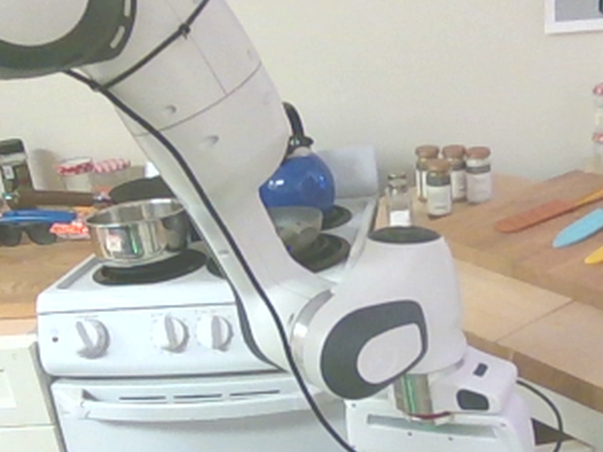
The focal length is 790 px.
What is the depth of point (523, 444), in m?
0.767
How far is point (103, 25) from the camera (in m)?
0.438
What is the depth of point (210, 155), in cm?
55.1
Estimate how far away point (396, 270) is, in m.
0.704
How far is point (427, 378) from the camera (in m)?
0.754
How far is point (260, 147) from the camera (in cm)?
56.4
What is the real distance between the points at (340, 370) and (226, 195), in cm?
18.1
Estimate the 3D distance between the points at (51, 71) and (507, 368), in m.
0.499
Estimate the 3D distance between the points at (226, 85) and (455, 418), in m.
0.414
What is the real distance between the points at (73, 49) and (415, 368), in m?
0.435
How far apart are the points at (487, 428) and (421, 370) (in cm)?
9.5
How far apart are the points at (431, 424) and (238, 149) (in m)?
0.380
